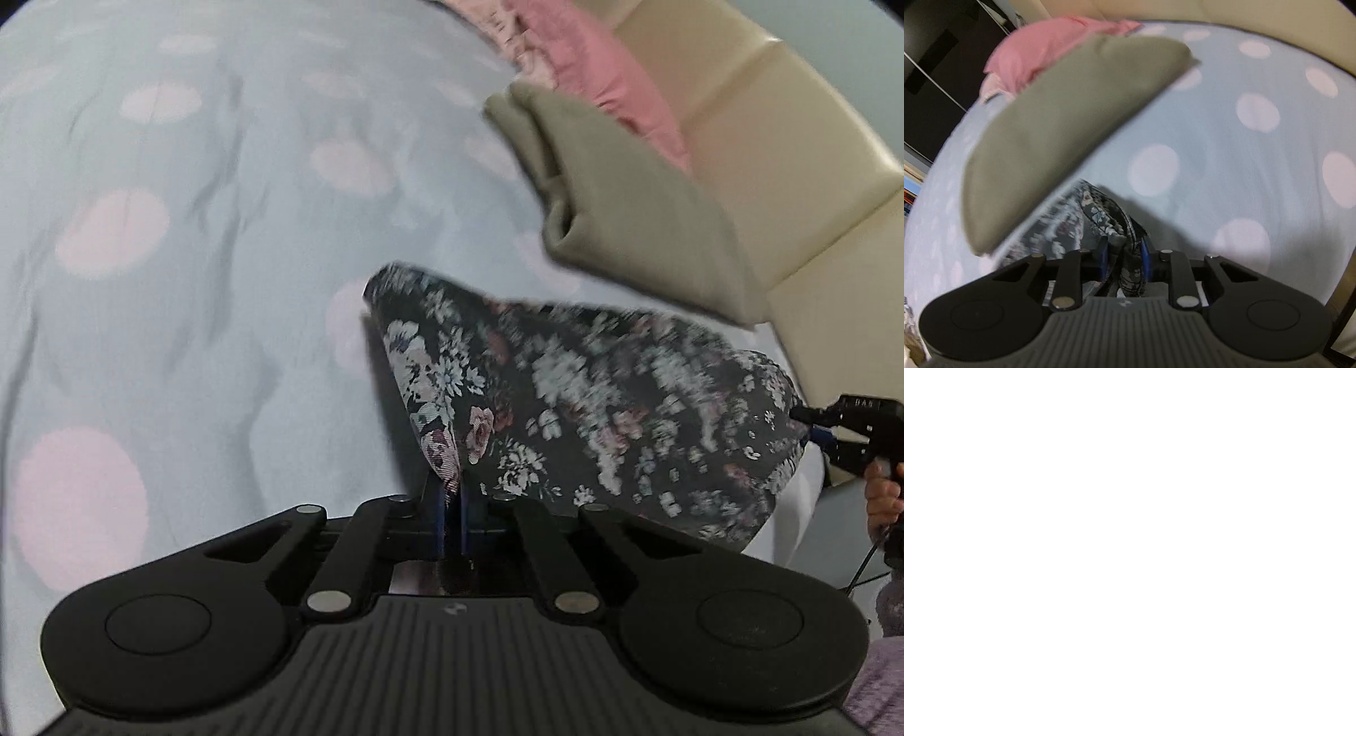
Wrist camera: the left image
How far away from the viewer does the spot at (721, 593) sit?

5.6 cm or so.

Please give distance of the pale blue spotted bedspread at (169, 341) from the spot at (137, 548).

Close to 7.9 cm.

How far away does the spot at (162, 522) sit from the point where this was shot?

The spot at (162, 522) sits about 10.9 cm away.

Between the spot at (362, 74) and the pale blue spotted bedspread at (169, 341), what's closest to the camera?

That's the pale blue spotted bedspread at (169, 341).

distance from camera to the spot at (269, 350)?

Somewhere near 15.7 cm.

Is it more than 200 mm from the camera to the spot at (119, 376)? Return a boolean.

False

